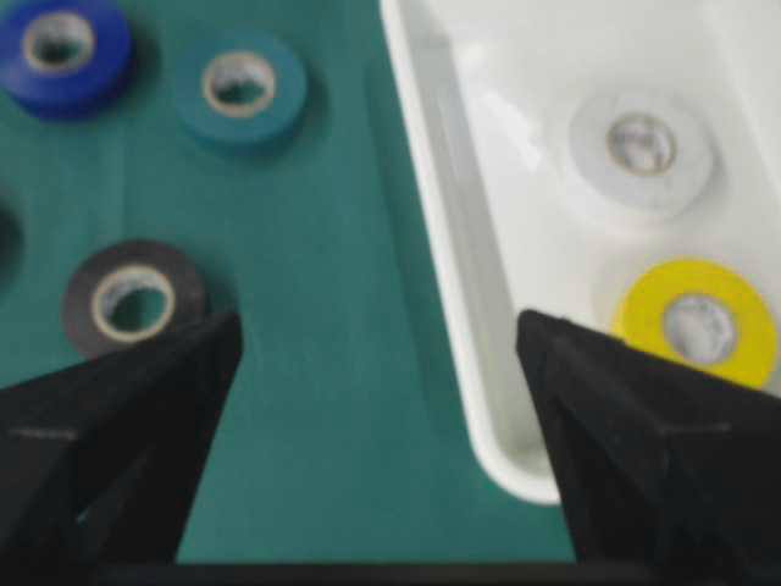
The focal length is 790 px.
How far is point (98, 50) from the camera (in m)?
0.416
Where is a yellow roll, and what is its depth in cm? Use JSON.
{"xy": [690, 311], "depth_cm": 38.1}
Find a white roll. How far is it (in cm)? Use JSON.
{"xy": [641, 153], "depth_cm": 41.1}
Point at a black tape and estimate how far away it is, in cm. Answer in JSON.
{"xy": [86, 335], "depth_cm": 35.8}
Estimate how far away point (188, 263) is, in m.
0.375
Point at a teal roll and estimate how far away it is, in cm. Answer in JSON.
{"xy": [239, 90], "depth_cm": 43.0}
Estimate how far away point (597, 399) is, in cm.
11.0
